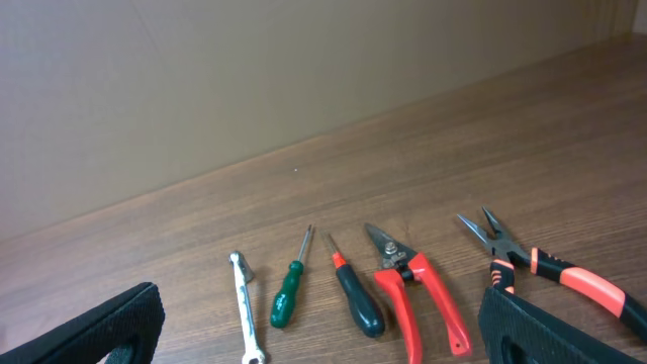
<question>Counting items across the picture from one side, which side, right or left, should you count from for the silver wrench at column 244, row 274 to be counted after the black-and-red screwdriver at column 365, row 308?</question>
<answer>right</answer>
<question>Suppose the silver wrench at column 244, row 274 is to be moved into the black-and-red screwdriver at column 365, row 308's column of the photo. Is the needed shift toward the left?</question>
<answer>no</answer>
